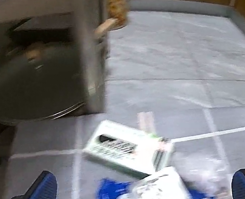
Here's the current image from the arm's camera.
Q1. The surface at (49, 32) further away than the grey mat located at (45, 165)?
A) No
B) Yes
A1. B)

Q2. farther from camera: the white-green box located at (129, 149) or the surface at (159, 24)?
A) the surface at (159, 24)
B) the white-green box located at (129, 149)
A2. A)

Q3. Distance from the grey mat located at (45, 165) to the lid located at (34, 89)?
A) 20.4 centimeters
B) 40.4 centimeters
A3. A)

Q4. Looking at this photo, is the surface at (121, 8) farther from the camera than the lid located at (34, 89)?
A) No
B) Yes
A4. B)

Q5. How far from the white-green box located at (129, 149) is the surface at (225, 43)?
A) 104.4 centimeters
B) 432.3 centimeters
C) 269.2 centimeters
D) 167.6 centimeters
A5. A)

